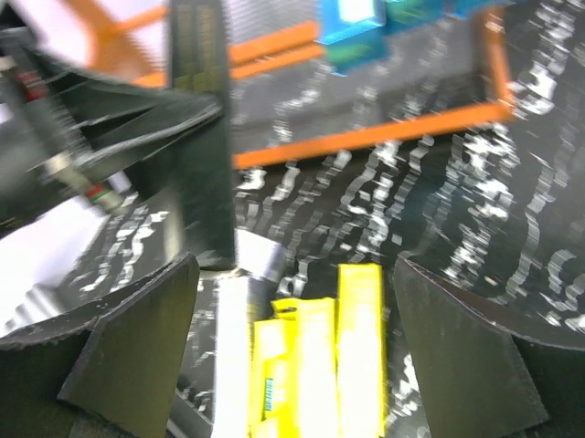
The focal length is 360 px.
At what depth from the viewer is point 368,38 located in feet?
0.92

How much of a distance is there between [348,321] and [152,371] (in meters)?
0.28

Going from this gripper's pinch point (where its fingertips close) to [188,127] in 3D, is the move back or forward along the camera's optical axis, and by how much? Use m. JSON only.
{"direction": "forward", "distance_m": 0.061}

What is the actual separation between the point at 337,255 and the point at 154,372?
33.3 cm

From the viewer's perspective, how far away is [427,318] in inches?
4.28

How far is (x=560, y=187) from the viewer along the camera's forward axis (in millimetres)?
358

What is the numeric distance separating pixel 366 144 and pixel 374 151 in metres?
0.02

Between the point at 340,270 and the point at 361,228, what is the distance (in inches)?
2.72

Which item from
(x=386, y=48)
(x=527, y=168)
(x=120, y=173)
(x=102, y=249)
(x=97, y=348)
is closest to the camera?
(x=97, y=348)

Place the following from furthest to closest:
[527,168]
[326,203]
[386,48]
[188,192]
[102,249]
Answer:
1. [102,249]
2. [326,203]
3. [527,168]
4. [386,48]
5. [188,192]

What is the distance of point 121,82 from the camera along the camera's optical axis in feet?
0.68

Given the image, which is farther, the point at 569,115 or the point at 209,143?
the point at 569,115

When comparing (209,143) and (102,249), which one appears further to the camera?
(102,249)

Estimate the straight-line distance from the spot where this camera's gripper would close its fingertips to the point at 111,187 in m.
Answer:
0.12

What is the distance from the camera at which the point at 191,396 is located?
0.44m

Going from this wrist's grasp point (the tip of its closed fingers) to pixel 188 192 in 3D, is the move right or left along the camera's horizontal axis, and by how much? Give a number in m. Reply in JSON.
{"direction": "left", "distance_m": 0.060}

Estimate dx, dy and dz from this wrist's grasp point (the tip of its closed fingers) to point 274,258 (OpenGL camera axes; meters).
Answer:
(-0.023, -0.023, -0.272)

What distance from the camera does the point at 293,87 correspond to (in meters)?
0.55

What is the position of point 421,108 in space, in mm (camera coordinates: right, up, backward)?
(159, 145, -450)

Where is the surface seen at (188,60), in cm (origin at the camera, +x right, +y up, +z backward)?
(-6.8, 10.3, -22.5)

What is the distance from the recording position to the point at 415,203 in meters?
0.41

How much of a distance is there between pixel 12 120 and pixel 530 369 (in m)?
0.25

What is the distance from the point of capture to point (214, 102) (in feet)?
0.71

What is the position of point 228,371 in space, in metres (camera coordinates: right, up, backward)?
(-0.072, -0.159, -0.380)

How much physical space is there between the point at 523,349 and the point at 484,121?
39.3 centimetres

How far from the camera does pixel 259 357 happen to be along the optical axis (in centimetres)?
38.4

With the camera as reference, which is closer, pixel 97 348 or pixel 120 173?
pixel 97 348
